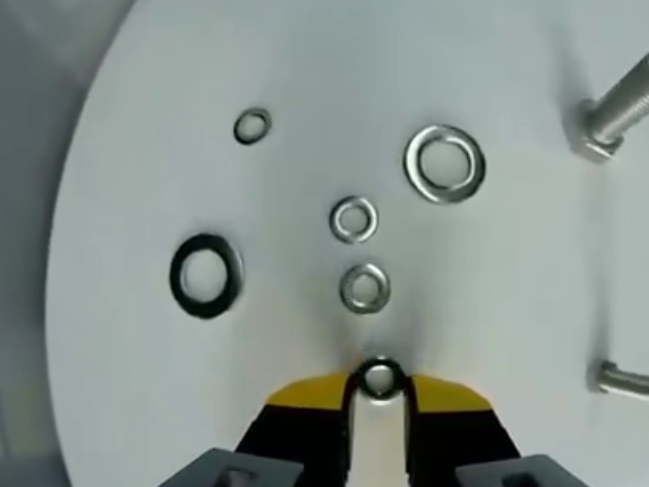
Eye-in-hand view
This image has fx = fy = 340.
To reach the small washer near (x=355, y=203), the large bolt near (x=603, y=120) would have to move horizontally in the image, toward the left.
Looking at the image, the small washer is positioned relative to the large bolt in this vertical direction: down.
